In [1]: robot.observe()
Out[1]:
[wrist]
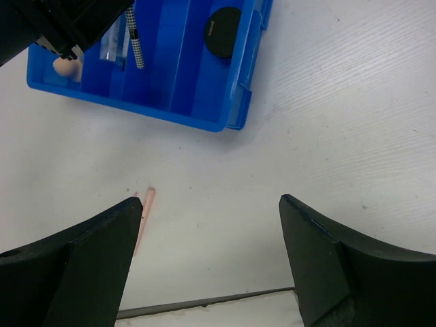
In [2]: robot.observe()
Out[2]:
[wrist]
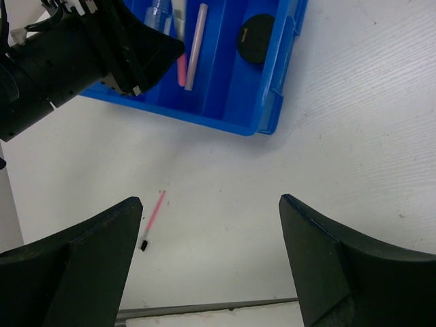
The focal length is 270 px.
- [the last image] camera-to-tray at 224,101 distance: 40.2 cm
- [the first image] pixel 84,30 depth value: 24.0 cm
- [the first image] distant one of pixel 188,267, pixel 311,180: Pixel 188,267
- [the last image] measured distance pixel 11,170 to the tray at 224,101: 68.3 cm
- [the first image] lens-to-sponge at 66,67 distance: 43.3 cm
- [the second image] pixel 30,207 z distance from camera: 69.5 cm
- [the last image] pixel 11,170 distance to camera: 73.8 cm
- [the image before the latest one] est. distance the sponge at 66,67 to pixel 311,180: 41.7 cm
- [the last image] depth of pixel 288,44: 30.3 cm
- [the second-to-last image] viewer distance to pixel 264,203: 37.3 cm
